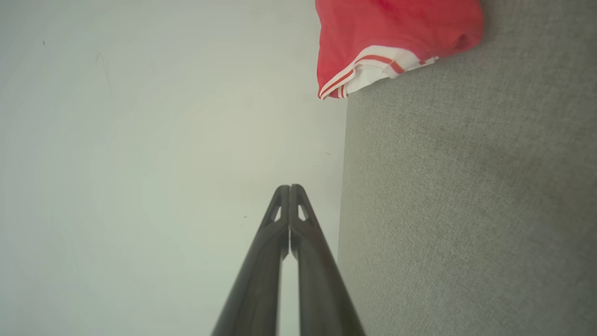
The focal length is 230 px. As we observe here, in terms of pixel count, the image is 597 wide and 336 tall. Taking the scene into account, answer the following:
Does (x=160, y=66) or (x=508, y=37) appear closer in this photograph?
(x=508, y=37)

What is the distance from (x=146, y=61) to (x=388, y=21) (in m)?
0.54

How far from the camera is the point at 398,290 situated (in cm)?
23.5

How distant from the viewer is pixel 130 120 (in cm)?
54.2

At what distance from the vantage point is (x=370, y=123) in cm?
29.6

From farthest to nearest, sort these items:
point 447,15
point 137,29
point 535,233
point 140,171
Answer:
point 140,171 → point 137,29 → point 447,15 → point 535,233

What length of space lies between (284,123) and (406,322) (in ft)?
1.55

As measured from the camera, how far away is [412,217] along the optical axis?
0.21 m

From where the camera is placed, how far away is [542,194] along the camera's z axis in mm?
104

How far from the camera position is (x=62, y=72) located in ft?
1.58

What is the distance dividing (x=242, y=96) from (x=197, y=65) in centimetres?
11.7

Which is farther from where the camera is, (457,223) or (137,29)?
(137,29)

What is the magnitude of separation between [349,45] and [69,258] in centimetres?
87.8

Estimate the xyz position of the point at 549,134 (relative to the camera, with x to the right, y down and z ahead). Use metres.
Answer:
(0.117, -0.024, 0.101)

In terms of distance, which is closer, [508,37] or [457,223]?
[508,37]

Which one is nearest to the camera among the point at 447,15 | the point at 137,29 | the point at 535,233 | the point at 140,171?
the point at 535,233

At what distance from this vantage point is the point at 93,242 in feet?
2.13

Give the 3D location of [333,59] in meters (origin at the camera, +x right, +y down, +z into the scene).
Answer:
(0.039, -0.138, 0.249)

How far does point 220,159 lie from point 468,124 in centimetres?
54.5

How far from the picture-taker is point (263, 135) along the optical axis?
575mm

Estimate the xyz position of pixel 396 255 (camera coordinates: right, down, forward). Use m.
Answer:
(0.101, 0.072, 0.236)

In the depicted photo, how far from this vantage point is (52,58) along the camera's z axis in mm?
469

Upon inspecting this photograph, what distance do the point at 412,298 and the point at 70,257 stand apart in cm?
86.4
